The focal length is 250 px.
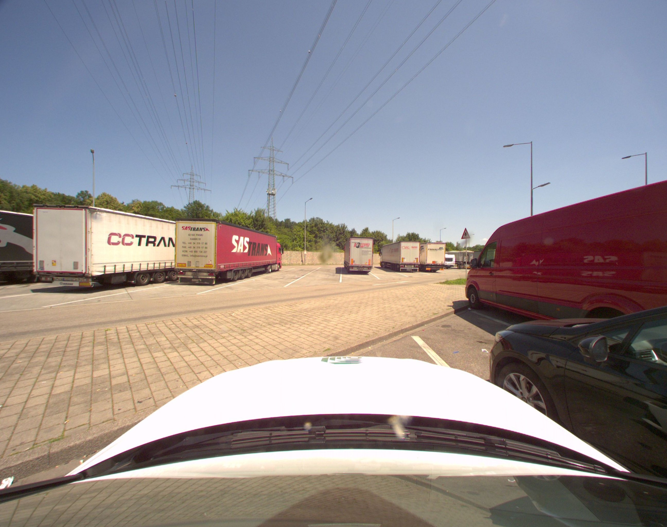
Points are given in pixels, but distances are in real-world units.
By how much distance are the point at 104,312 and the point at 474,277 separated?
11.8 metres

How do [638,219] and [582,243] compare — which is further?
[582,243]

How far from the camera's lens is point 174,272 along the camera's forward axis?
685 inches

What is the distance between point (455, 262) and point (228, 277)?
1543 inches

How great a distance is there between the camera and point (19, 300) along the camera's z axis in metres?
10.1

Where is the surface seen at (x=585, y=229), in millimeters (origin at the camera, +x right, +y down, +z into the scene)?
(4070, -528, 4108)

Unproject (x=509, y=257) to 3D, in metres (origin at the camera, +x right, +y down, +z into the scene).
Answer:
(4.22, -0.10, 6.13)

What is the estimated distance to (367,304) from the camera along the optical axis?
27.1ft

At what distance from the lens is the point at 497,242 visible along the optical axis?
22.3ft

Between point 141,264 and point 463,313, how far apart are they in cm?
1666

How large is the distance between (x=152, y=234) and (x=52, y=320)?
31.7 feet

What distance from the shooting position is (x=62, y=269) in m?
11.5

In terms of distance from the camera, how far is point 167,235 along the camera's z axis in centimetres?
1643

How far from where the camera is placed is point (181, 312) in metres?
7.44

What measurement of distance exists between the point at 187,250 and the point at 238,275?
4.16m

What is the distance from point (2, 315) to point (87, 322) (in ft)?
12.2

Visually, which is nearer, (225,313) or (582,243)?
(582,243)

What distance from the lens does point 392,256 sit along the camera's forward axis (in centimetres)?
3654

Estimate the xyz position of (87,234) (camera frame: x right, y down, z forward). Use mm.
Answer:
(-11452, -1245, 11421)

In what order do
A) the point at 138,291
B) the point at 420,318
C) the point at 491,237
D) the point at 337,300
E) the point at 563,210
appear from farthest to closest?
the point at 138,291 → the point at 337,300 → the point at 491,237 → the point at 420,318 → the point at 563,210

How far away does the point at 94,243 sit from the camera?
38.2 ft

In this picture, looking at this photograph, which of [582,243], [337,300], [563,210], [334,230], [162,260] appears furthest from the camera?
[334,230]

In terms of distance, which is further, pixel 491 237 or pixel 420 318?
pixel 491 237
